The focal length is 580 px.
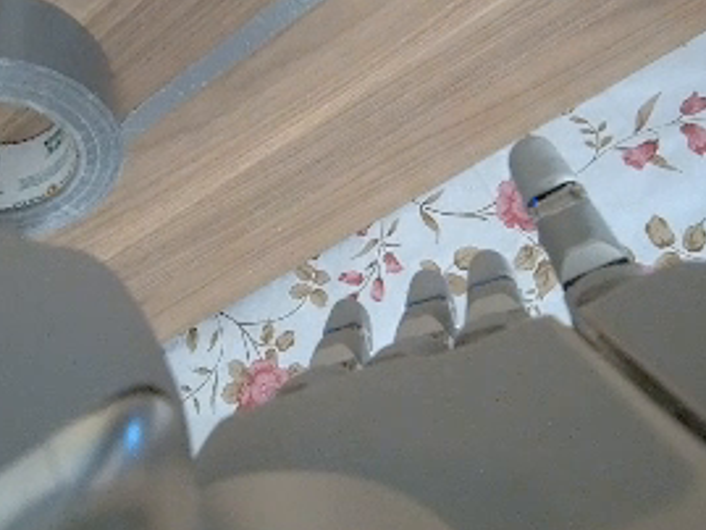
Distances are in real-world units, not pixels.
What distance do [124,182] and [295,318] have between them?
243 mm

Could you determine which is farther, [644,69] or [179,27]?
[644,69]

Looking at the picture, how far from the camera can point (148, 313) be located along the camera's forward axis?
1.813 feet

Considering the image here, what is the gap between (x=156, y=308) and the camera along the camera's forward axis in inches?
21.61

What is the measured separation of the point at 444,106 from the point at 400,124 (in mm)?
37

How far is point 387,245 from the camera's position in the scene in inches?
22.53

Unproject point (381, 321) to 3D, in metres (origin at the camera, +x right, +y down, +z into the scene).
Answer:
(0.022, 0.046, 0.554)

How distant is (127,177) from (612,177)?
15.17 inches

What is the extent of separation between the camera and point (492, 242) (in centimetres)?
53.6

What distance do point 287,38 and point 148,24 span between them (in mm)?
87

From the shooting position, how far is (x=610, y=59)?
503mm

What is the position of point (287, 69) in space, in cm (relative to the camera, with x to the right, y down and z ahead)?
(-4.4, -11.7, 36.9)

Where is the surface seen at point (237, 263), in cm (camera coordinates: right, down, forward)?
(-11.1, -0.2, 54.2)

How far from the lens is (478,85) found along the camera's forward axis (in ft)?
1.52

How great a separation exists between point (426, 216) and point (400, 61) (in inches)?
7.25

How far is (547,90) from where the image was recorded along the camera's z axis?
1.663 feet

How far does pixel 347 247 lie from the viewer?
58.7 cm

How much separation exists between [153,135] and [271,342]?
273mm

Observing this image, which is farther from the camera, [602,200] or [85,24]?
[602,200]

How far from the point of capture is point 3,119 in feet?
1.01
